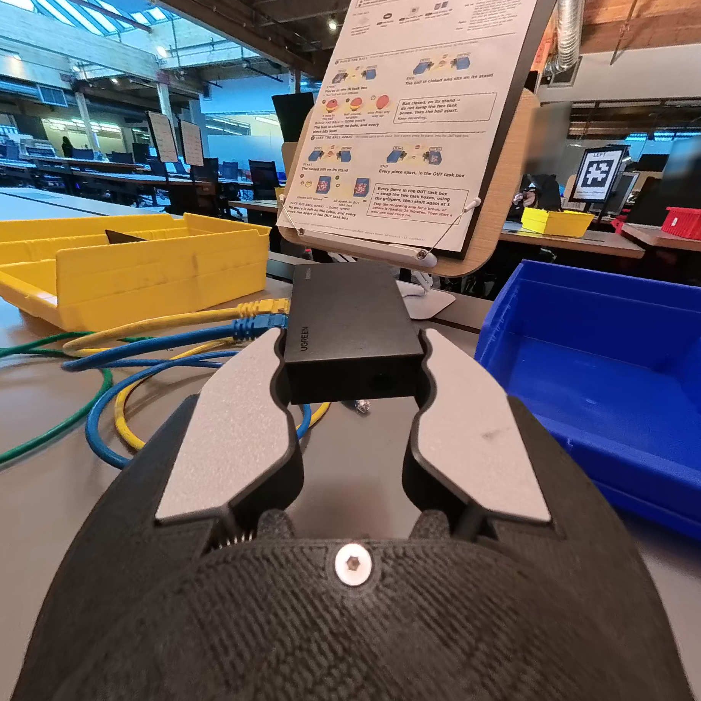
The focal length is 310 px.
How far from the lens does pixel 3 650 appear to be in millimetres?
126

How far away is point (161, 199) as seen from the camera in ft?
15.081

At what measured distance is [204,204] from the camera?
343.8 cm

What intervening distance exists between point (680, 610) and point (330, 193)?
20.08 inches

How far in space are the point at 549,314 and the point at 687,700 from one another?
44.0 centimetres

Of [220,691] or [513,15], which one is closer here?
[220,691]

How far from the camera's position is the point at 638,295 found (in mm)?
354

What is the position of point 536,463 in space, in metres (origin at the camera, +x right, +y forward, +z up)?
(0.043, 0.070, -0.026)

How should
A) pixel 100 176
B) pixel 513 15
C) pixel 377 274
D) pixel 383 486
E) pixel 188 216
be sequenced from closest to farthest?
pixel 377 274 < pixel 383 486 < pixel 513 15 < pixel 188 216 < pixel 100 176

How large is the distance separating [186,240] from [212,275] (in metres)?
0.061

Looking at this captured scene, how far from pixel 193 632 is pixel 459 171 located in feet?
1.511

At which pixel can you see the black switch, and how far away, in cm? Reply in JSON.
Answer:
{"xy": [344, 321], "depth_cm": 12.9}

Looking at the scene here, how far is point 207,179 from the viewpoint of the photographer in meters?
3.496

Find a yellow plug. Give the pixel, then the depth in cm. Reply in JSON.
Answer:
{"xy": [265, 307], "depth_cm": 15.4}

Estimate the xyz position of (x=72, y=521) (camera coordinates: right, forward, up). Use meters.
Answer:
(-0.154, 0.172, -0.095)

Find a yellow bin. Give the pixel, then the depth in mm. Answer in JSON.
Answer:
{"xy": [126, 270], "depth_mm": 333}

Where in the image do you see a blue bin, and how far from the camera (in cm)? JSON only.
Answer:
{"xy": [605, 380], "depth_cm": 34.0}

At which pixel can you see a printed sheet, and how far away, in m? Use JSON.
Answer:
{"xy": [400, 135], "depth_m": 0.420}

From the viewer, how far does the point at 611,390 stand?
12.77 inches

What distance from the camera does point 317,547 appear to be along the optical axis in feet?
0.171

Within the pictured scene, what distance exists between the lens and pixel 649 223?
6.296ft

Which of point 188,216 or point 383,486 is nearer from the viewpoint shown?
point 383,486

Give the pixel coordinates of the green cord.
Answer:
(79,412)
